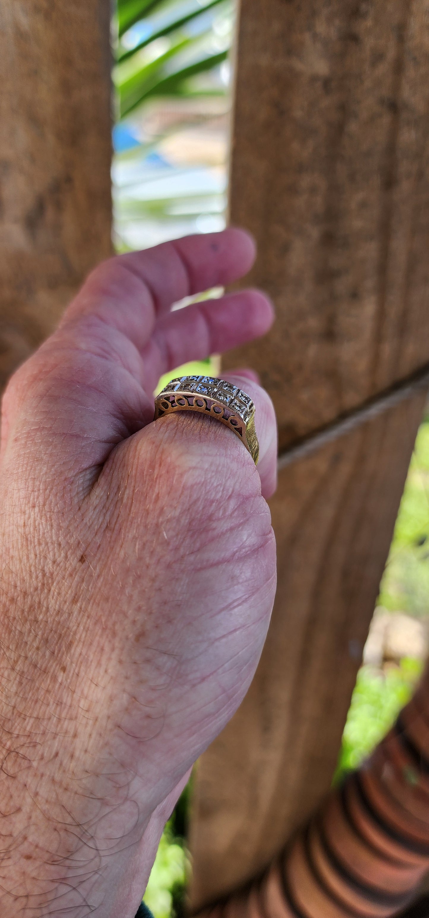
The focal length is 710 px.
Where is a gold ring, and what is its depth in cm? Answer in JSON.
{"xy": [212, 405], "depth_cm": 14.7}
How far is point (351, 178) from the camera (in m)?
0.217
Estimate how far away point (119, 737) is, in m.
0.137
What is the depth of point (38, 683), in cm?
14.3
